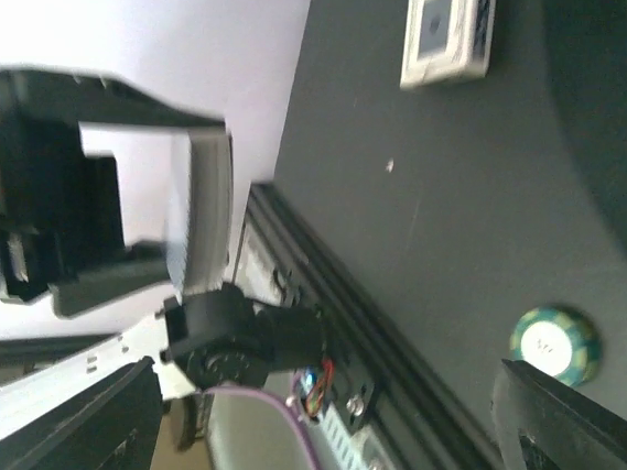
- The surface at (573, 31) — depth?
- It's roughly 8.6 inches from the lens.
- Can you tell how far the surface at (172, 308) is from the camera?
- Roughly 15.0 inches.
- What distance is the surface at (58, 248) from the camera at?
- The surface at (58, 248) sits about 7.9 inches away.
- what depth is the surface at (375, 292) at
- Its depth is about 14.7 inches.
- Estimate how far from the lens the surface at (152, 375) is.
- Around 3.7 inches.
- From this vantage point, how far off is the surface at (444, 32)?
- I'd estimate 10.9 inches.
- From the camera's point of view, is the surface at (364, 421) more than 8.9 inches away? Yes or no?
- yes
